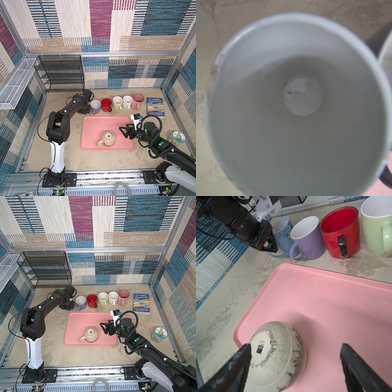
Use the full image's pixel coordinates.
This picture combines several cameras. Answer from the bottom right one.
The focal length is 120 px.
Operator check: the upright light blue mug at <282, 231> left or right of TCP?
Compared with the jaws, the upright light blue mug at <282, 231> is off to the left.
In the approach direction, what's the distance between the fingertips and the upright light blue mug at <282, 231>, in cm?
Ignoring sideways offset, the upright light blue mug at <282, 231> is ahead of the fingertips along the gripper's axis by 31 centimeters.
